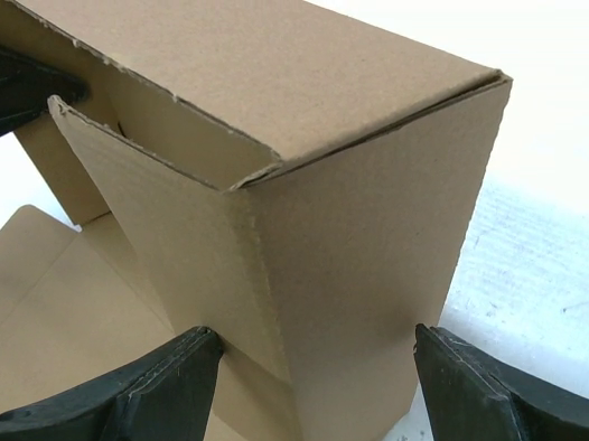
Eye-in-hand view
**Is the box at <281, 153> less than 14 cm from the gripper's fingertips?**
Yes.

